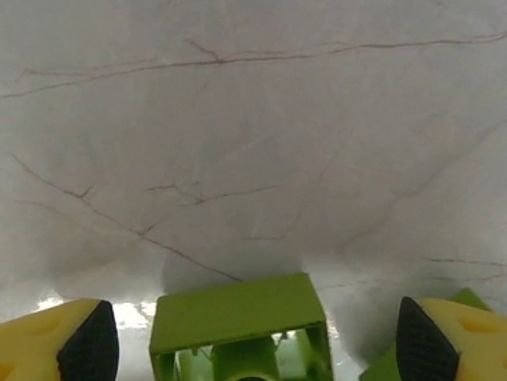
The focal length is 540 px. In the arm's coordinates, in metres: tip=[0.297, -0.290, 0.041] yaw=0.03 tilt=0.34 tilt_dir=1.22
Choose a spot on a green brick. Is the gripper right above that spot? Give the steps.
Green brick: pixel (240, 376)
Spot straight below the gripper: (251, 307)
Error right in the picture ≈ -0.003 m
Error up in the picture ≈ -0.011 m
Picture right, in the arm's axes = (cos(yaw), sin(yaw)) = (cos(0.03), sin(0.03)) = (1.000, 0.030)
Picture up, in the arm's axes = (-sin(yaw), cos(yaw)) = (-0.030, 1.000)
Move = error right · picture right + error up · picture up = -0.003 · (1.000, 0.030) + (-0.011) · (-0.030, 1.000) = (-0.003, -0.011) m
Goal = tip + move = (0.297, -0.290) + (-0.003, -0.011) = (0.294, -0.301) m
Distance to move = √((-0.003)² + (-0.011)²) = 0.011 m
Lined up (within 0.02 m)? 0.011 < 0.02, so yes
